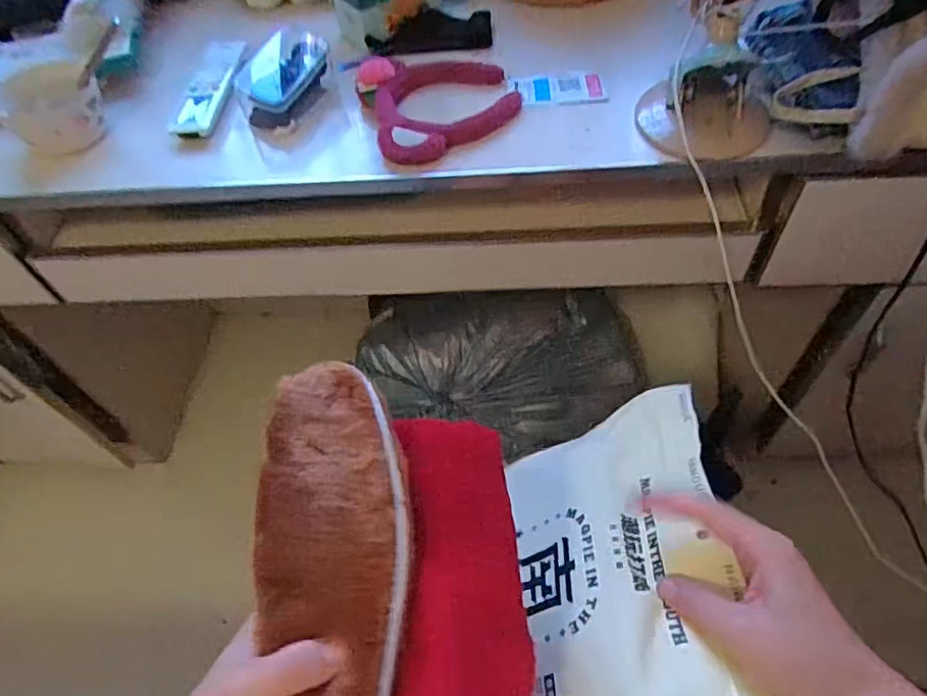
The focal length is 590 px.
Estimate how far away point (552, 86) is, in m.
0.661
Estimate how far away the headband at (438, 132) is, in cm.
65.1
